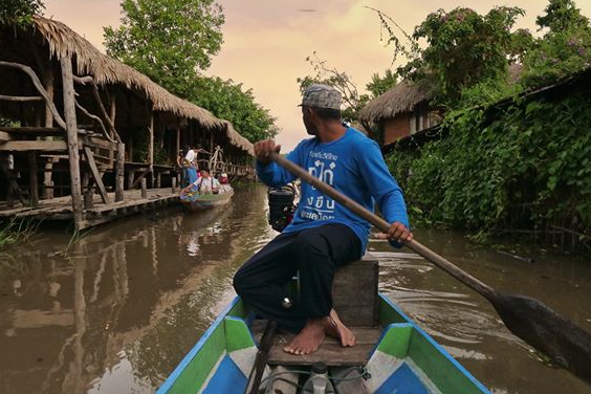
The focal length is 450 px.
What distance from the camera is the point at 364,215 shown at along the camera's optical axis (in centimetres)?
246

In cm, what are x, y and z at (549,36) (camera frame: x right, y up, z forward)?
(526, 332, 949)

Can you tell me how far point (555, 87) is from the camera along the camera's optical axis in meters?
5.18

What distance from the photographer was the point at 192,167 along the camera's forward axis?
40.5ft

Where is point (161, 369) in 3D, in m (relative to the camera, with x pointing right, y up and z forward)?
(-0.82, -1.06, 2.73)

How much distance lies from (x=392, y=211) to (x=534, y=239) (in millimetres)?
4871

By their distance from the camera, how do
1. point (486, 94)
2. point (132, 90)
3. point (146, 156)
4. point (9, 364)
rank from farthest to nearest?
point (146, 156) → point (132, 90) → point (486, 94) → point (9, 364)

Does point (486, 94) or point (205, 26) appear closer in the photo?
point (486, 94)

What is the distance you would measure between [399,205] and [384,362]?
0.82m

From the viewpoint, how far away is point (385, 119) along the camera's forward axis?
18552 millimetres

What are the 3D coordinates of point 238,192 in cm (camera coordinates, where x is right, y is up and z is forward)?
(-290, 21, 2304)

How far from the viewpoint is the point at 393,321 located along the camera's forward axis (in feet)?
8.70

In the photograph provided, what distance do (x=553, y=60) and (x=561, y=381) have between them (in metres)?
6.53

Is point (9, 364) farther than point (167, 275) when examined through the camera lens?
No

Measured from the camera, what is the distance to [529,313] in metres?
2.28

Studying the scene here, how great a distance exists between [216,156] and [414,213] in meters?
10.2

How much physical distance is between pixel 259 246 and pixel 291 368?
187 inches

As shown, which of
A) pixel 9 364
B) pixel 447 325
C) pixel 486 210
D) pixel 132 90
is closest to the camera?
pixel 9 364

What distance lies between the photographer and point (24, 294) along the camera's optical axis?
407cm

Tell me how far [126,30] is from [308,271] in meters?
23.5

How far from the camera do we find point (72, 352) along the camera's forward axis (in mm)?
2914

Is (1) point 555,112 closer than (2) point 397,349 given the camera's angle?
No

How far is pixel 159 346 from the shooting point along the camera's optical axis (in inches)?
121
